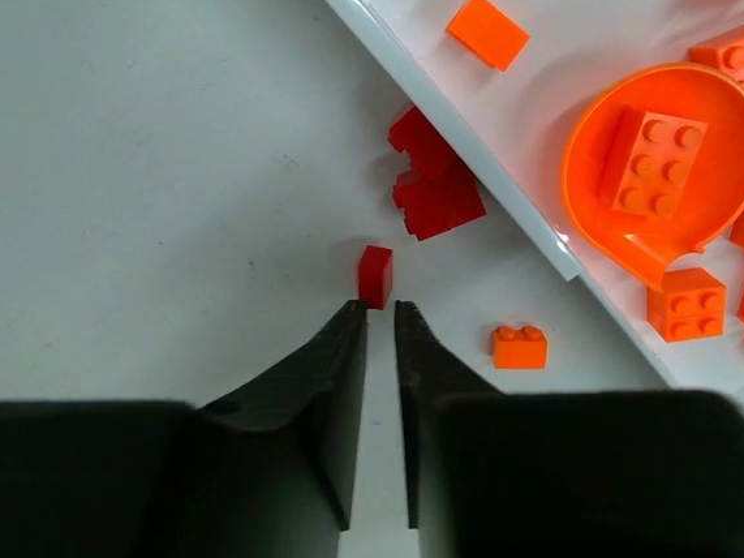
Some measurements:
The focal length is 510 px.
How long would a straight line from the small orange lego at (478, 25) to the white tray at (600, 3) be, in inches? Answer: Roughly 1.4 inches.
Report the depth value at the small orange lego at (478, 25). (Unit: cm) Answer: Roughly 11.3 centimeters.
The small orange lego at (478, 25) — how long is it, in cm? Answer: Roughly 1.6 centimeters.
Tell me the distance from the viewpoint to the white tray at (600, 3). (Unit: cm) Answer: Roughly 12.4 centimeters.
